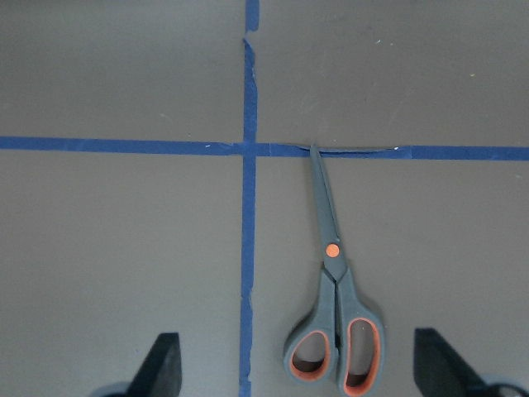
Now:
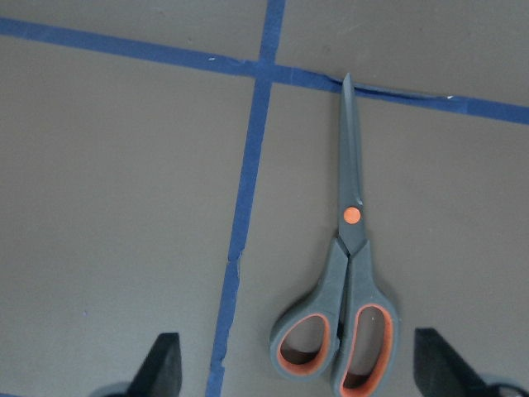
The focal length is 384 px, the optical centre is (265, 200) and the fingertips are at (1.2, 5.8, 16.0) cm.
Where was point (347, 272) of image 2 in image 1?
[335, 295]
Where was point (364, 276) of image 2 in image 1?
[350, 296]
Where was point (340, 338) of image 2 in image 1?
[338, 347]
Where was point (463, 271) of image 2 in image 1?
[430, 282]
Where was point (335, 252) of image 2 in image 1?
[324, 281]
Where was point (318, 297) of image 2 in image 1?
[316, 317]
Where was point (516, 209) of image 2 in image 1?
[465, 227]
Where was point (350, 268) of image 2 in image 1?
[338, 291]
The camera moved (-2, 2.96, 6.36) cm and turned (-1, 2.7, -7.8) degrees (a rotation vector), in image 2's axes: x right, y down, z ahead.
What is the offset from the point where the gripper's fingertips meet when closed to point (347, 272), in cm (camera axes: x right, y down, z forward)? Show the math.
Match in image 1: (335, 295)
Lens distortion: small
Without the rotation = (335, 295) rotated by (1, -2.7, 7.8) degrees = (303, 295)
Shift in x = 303 - 347 = -44 px
Pixels from centre = 303 - 265 = 38 px
Depth = (focal length · move right - pixels from centre · move ahead) / shift = (384 · (-2) - 38 · 6.36) / (-44) = (-768 - 241.68) / (-44) = -1009.68 / (-44) = 22.9 cm
Right of the camera = (x - centre x) · depth / focal length = (347 - 265) · 22.9 / 384 = 4.9 cm
Down from the camera = (y - centre y) · depth / focal length = (272 - 200) · 22.9 / 384 = 4.3 cm
Offset = (right, down, depth) - fingertips = (4.9, 4.3, 22.9) - (1.2, 5.8, 16.0) = (3.7, -1.5, 6.9) cm
Would the fingertips close on that exact spot? no
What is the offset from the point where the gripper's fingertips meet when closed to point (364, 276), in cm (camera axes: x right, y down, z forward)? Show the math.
Match in image 1: (350, 296)
Lens distortion: small
Without the rotation = (350, 296) rotated by (1, -2.7, 7.8) degrees = (318, 297)
Shift in x = 318 - 364 = -46 px
Pixels from centre = 318 - 265 = 53 px
Depth = (focal length · move right - pixels from centre · move ahead) / shift = (384 · (-2) - 53 · 6.36) / (-46) = (-768 - 337.08) / (-46) = -1105.08 / (-46) = 24.0 cm
Right of the camera = (x - centre x) · depth / focal length = (364 - 265) · 24.0 / 384 = 6.2 cm
Down from the camera = (y - centre y) · depth / focal length = (276 - 200) · 24.0 / 384 = 4.8 cm
Offset = (right, down, depth) - fingertips = (6.2, 4.8, 24.0) - (1.2, 5.8, 16.0) = (5.0, -1.0, 8.0) cm
Would the fingertips close on that exact spot? no
